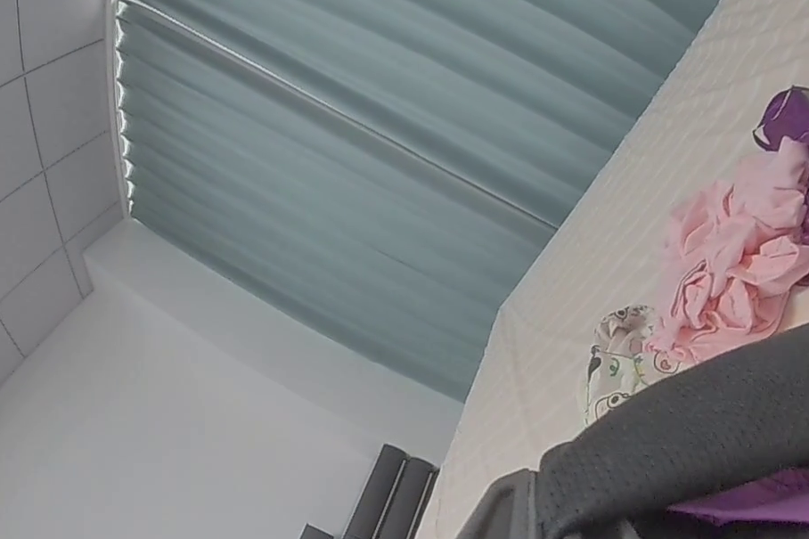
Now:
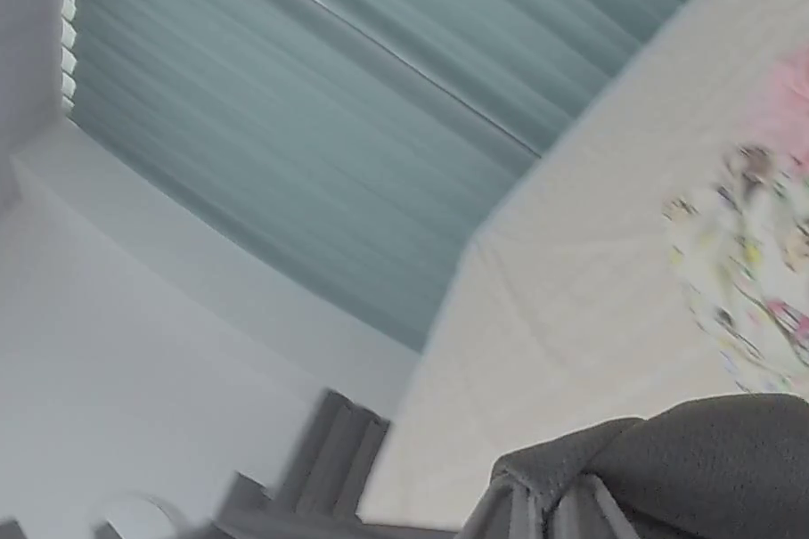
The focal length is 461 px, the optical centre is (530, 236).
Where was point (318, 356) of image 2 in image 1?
[376, 415]
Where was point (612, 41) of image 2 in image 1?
[610, 121]
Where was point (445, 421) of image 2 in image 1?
[469, 484]
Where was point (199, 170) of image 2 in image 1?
[256, 257]
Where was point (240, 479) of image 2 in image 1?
[310, 531]
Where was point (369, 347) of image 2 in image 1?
[423, 405]
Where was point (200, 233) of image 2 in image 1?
[262, 312]
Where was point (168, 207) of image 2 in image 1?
[231, 289]
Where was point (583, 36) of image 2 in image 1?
[579, 120]
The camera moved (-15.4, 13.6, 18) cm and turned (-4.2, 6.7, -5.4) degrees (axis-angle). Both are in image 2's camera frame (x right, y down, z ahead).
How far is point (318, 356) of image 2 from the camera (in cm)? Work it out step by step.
In image 1: (376, 415)
Lens distortion: too large to triangulate
Estimated depth ~ 248.2 cm
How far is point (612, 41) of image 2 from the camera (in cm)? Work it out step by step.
In image 1: (610, 121)
Lens distortion: too large to triangulate
Estimated depth ~ 153.6 cm
